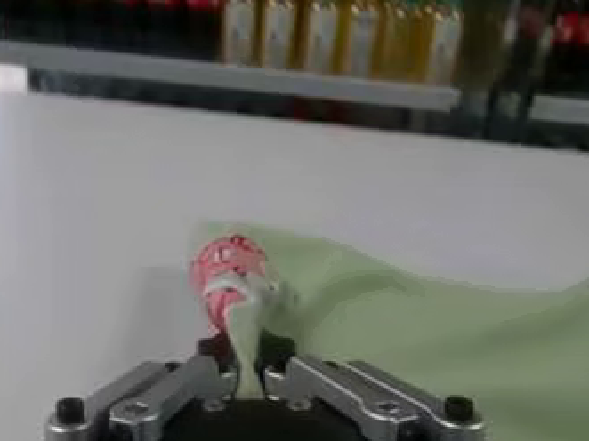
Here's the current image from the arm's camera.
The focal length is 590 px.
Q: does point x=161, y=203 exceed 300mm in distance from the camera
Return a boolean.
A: True
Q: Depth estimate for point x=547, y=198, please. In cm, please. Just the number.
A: 49.0
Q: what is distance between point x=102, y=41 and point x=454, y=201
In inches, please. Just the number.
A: 31.8
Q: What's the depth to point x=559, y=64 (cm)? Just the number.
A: 110.6
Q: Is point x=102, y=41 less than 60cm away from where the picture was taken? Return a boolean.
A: False
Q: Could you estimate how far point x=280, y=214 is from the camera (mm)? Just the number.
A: 393
